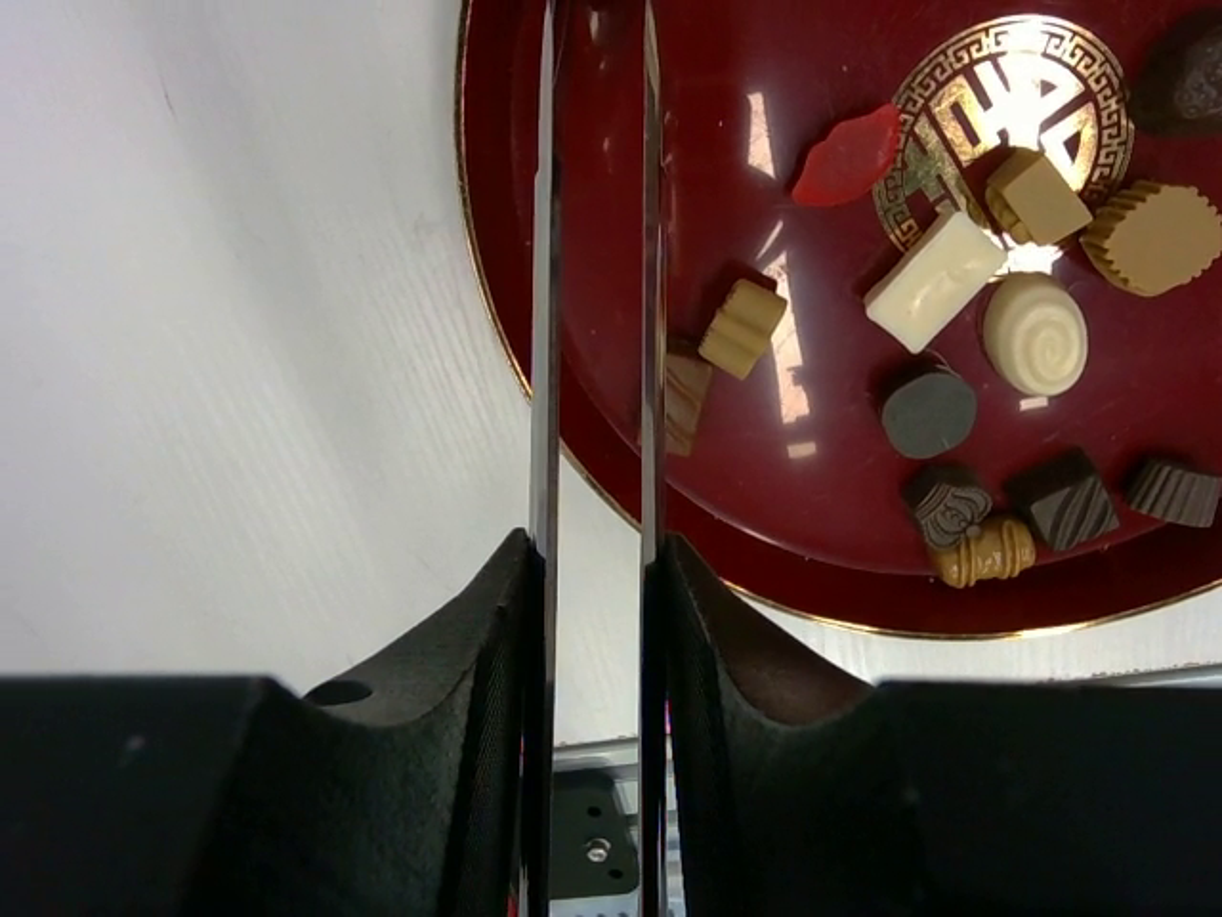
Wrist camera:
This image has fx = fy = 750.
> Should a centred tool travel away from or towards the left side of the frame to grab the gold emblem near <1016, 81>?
Away from
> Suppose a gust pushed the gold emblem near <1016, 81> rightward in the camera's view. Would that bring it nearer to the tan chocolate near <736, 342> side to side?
No
